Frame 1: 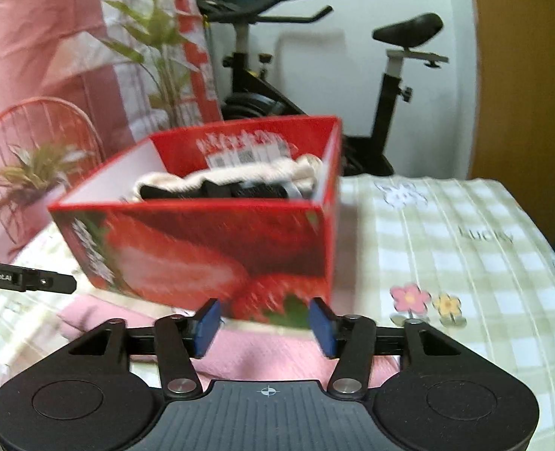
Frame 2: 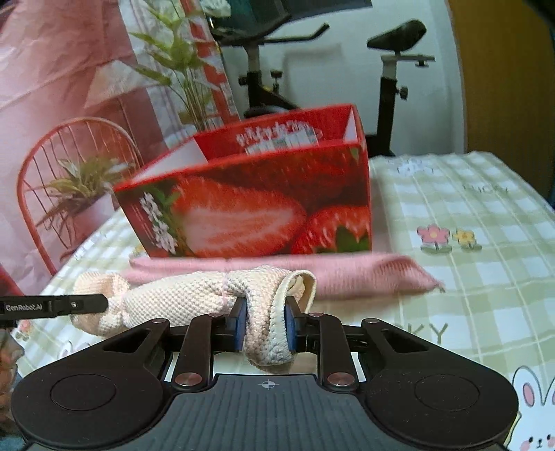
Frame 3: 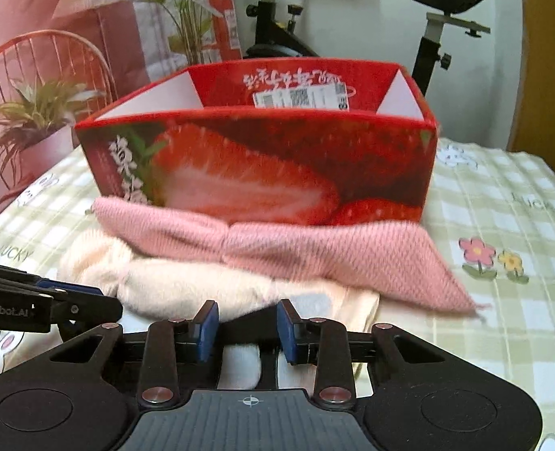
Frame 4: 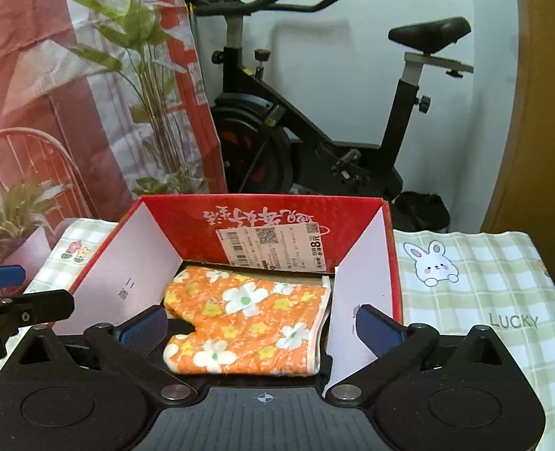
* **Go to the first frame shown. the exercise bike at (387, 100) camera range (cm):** 81
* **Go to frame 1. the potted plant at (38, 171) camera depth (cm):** 49
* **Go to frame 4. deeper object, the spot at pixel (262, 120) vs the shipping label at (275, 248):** spot at pixel (262, 120)
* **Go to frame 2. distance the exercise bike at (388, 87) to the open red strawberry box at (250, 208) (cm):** 86
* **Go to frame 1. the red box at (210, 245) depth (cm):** 20
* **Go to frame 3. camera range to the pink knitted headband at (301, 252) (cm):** 20
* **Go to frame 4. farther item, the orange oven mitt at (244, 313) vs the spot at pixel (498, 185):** spot at pixel (498, 185)
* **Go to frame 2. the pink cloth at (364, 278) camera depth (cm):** 20
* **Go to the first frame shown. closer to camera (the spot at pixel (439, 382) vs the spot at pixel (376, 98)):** spot at pixel (439, 382)
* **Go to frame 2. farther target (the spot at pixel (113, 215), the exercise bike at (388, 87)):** exercise bike at (388, 87)
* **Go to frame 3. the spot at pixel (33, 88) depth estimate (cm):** 44
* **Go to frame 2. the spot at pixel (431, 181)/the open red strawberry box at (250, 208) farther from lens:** spot at pixel (431, 181)
